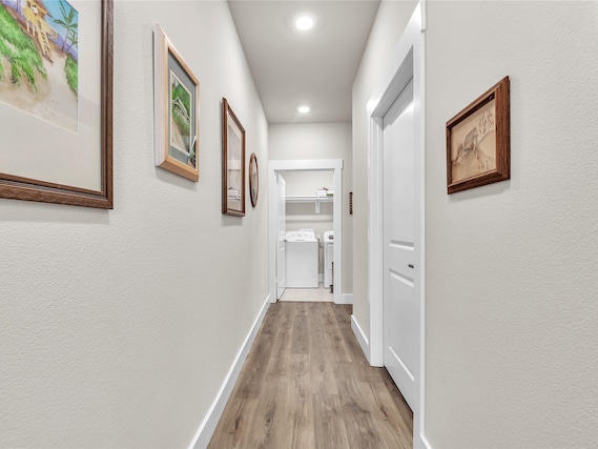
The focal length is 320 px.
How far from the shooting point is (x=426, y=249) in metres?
1.43

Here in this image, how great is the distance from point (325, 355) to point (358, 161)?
5.86ft

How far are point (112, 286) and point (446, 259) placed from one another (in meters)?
1.14

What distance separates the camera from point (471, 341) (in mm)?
1065

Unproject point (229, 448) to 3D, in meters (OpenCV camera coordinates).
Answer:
(-0.34, 1.10, 1.54)

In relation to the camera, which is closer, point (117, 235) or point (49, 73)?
point (49, 73)

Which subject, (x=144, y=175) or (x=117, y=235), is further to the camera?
(x=144, y=175)

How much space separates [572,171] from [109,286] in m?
1.10

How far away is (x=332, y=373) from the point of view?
2.34m

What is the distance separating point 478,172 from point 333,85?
9.02ft

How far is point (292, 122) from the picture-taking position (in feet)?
14.9

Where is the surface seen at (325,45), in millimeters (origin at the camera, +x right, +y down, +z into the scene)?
(218, -1510, 2678)

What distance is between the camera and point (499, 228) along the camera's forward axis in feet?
3.02

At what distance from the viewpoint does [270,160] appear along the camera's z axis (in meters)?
4.48

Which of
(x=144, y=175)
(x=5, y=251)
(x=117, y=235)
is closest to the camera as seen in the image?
(x=5, y=251)

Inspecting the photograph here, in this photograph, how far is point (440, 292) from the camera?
4.21 feet

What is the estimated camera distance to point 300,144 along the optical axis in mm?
4575

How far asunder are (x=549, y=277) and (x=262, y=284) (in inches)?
123

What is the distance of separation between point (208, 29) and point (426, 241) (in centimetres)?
157

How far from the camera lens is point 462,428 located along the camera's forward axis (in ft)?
3.65

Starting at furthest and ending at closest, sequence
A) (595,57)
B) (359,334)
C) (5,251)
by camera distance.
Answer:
1. (359,334)
2. (595,57)
3. (5,251)

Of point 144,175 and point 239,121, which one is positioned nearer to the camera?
point 144,175

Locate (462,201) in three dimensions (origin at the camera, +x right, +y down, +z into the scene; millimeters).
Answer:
(572, -81, 1130)
